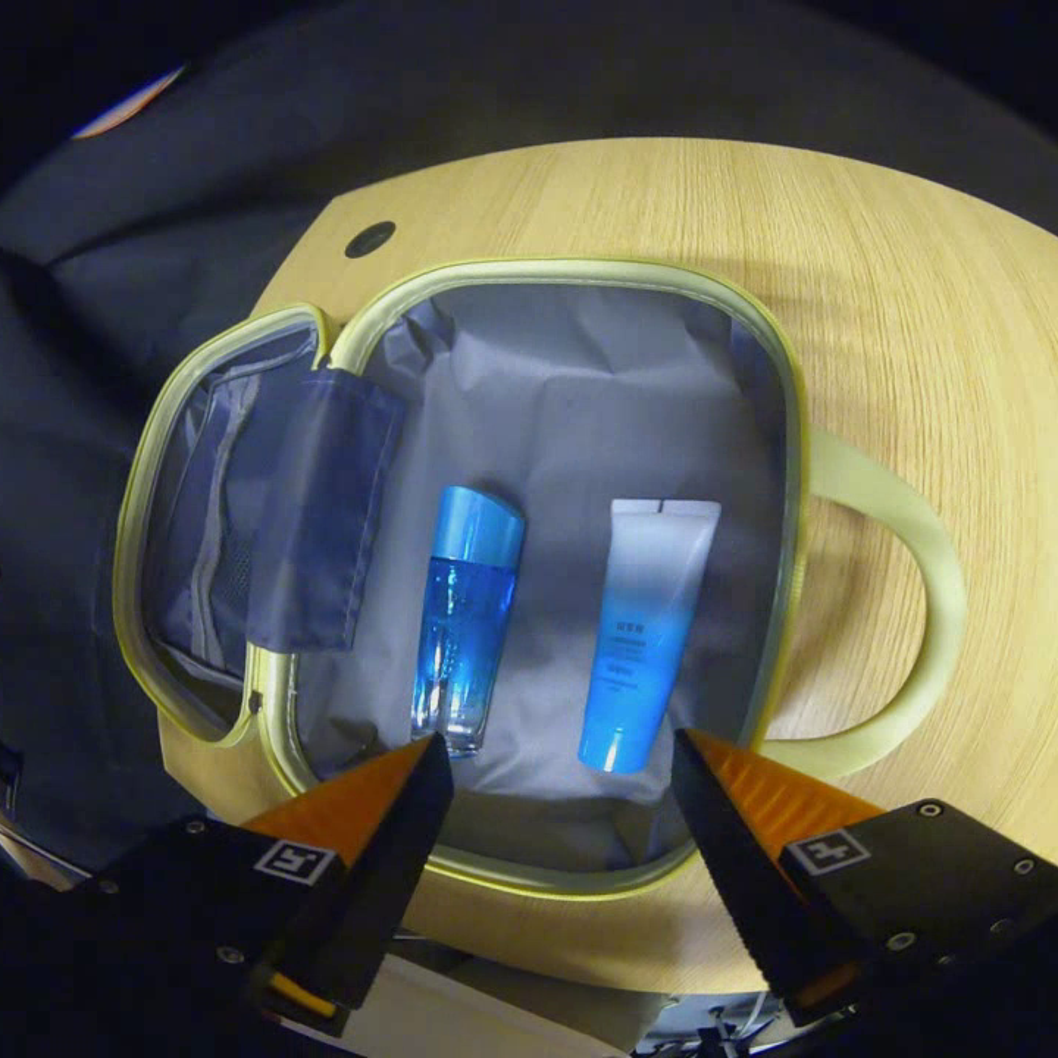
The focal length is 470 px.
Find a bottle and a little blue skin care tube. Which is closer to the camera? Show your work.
Bottle: at (481, 526), depth ≈ 21.1 cm
Little blue skin care tube: at (657, 531), depth ≈ 18.6 cm
Comparison: 18.6 < 21.1
Closer to the camera: little blue skin care tube
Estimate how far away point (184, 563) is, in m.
0.276
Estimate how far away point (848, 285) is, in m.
0.201
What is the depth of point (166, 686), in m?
0.236
